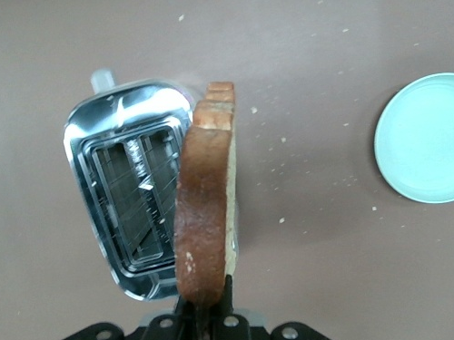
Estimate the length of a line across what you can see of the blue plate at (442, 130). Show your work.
Actual span ≈ 19.8 cm
Edges: (441, 73), (441, 202)
Span in pixels = 202 − 73 = 129 px
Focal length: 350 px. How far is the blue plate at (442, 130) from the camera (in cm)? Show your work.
Distance from the camera = focal length × actual span ÷ span in pixels = 350 × 19.8 ÷ 129 = 53.7 cm
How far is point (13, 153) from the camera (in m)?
0.569
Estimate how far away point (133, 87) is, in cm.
36.9
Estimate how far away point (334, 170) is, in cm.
56.0
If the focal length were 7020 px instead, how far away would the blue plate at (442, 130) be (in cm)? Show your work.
Distance from the camera = focal length × actual span ÷ span in pixels = 7020 × 19.8 ÷ 129 = 1077.5 cm
